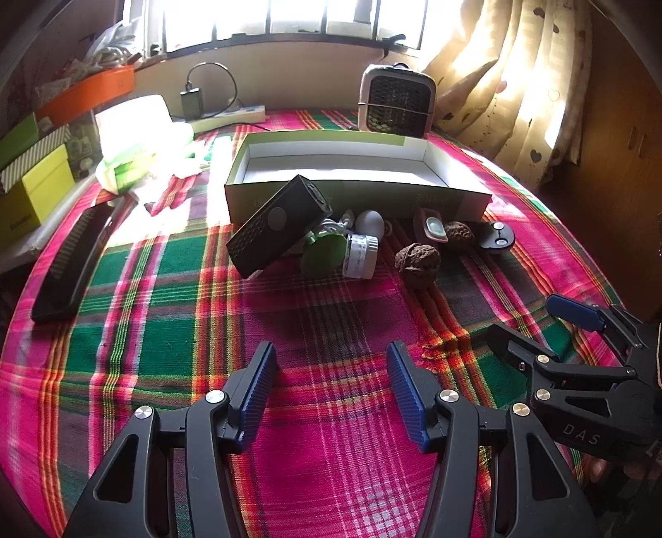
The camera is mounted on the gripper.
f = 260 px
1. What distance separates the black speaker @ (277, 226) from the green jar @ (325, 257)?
Around 0.033 m.
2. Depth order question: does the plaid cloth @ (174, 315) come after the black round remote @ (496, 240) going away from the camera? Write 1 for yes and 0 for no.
0
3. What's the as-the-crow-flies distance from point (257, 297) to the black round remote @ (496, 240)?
Around 0.197 m, point to point.
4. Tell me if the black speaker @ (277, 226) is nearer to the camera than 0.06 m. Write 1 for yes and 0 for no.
0
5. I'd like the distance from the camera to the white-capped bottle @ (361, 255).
It's roughly 0.146 m from the lens.
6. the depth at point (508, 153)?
0.646 m from the camera.
